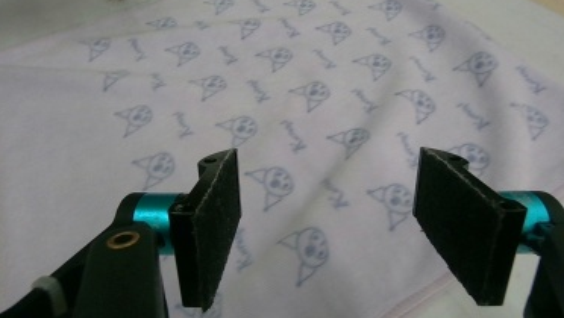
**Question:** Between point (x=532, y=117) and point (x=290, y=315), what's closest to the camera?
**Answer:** point (x=290, y=315)

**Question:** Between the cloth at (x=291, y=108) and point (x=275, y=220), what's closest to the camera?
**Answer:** point (x=275, y=220)

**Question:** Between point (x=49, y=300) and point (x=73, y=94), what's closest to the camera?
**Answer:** point (x=49, y=300)

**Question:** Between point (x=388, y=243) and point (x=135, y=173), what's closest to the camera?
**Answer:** point (x=388, y=243)

